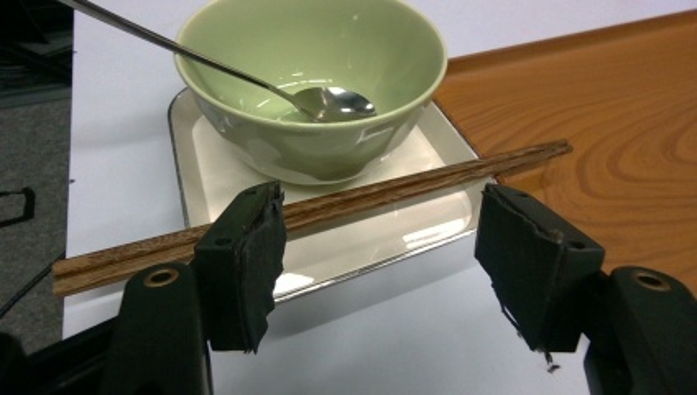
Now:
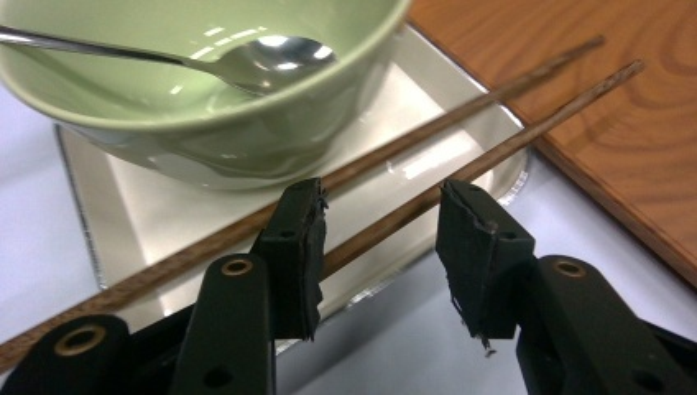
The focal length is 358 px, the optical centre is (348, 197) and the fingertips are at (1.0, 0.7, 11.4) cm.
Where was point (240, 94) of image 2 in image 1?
[302, 119]
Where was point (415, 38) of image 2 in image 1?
[435, 111]
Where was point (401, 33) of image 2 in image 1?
[427, 106]
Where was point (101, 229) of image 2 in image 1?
[189, 188]
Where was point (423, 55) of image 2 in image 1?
[438, 124]
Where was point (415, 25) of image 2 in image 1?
[436, 102]
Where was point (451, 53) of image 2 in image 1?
[458, 127]
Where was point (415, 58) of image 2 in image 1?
[432, 125]
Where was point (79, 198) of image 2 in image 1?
[178, 164]
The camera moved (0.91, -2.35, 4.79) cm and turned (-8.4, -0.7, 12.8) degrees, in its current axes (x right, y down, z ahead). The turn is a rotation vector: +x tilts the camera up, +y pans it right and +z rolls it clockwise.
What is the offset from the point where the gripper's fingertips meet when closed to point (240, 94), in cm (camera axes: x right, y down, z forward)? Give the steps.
Match in image 1: (302, 119)
Lens distortion: small
With the camera's turn undone = (302, 119) rotated by (8.4, 0.7, -12.8) degrees = (282, 75)
Disparity in x = 282 - 240 = 42 px
Pixels from centre = 282 - 348 = -66 px
Depth = (focal length · move right - pixels from centre · move ahead) / disparity = (358 · 0.91 - (-66) · 4.79) / 42 = (325.78 - (-316.14)) / 42 = 641.92 / 42 = 15.3 cm
Right of the camera = (x - centre x) · depth / focal length = (240 - 348) · 15.3 / 358 = -4.6 cm
Down from the camera = (y - centre y) · depth / focal length = (94 - 197) · 15.3 / 358 = -4.4 cm
From the fingertips = (right, down, depth) - fingertips = (-4.6, -4.4, 15.3) - (1.0, 0.7, 11.4) = (-5.6, -5.1, 3.9) cm
Between the fingers? no
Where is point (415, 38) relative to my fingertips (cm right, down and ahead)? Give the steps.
Match in image 1: (435, 111)
Lens distortion: small
With the camera's turn undone = (435, 111) rotated by (8.4, 0.7, -12.8) degrees = (416, 34)
Disparity in y = 34 - 38 = -4 px, too small to triangulate
Estimated depth ≈ 15.6 cm
Right of the camera = (x - centre x) · depth / focal length = (415 - 348) · 15.6 / 358 = 2.9 cm
Down from the camera = (y - centre y) · depth / focal length = (38 - 197) · 15.6 / 358 = -6.9 cm
From the fingertips = (right, down, depth) - fingertips = (2.9, -6.9, 15.6) - (1.0, 0.7, 11.4) = (1.9, -7.6, 4.2) cm
Between the fingers? no
